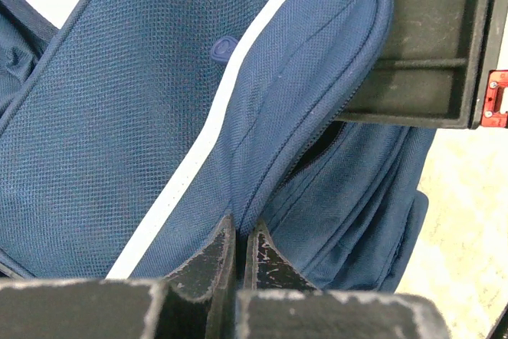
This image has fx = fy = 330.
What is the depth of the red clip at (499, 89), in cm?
11.6
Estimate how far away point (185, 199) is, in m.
0.17
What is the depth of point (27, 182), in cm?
17.8
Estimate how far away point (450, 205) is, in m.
0.27
